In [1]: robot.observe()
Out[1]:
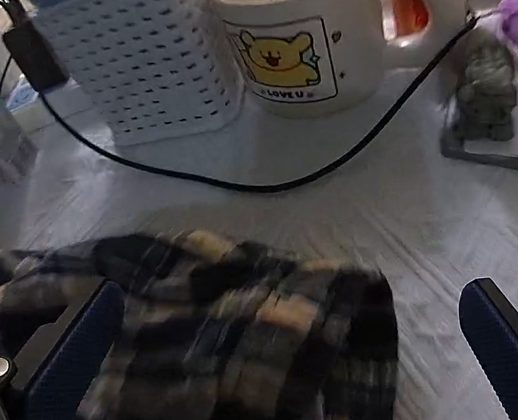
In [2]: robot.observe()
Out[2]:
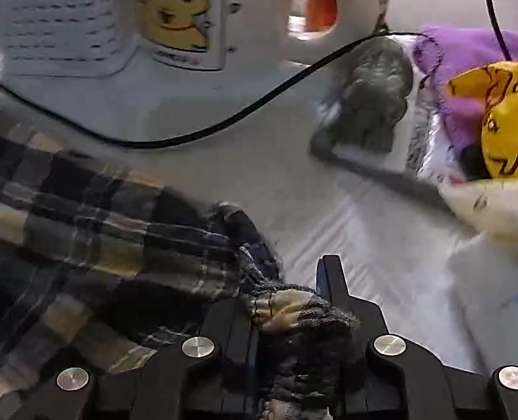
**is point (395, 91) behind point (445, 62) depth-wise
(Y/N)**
N

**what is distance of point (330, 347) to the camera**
~8.5 centimeters

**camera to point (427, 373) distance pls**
~7.1 centimeters

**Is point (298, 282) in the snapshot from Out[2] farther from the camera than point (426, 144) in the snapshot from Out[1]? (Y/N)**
N

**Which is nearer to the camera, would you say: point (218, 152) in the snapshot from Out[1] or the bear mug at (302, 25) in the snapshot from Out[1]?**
The bear mug at (302, 25) in the snapshot from Out[1]

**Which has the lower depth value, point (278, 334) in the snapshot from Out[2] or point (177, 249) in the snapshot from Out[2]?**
Point (278, 334) in the snapshot from Out[2]

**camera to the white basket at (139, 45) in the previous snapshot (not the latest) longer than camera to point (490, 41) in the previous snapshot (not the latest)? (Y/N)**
Y

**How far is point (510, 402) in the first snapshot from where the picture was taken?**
~7.4 centimeters

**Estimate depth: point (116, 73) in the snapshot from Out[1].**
~21.7 centimeters

